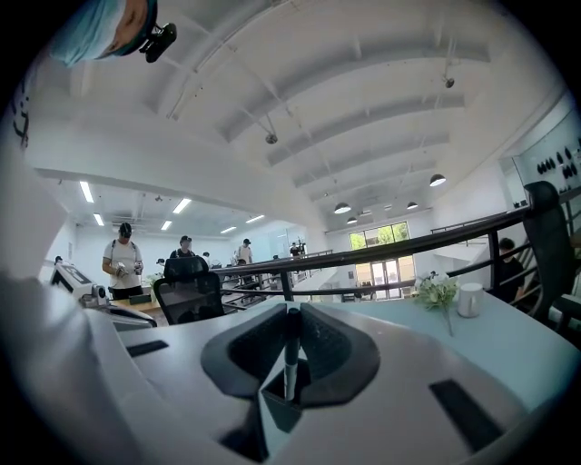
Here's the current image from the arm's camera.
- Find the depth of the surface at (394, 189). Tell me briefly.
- 5.32 m.
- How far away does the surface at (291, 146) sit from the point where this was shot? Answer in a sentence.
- I'd say 3.46 m.
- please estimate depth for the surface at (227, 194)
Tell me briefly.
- About 2.63 m from the camera.
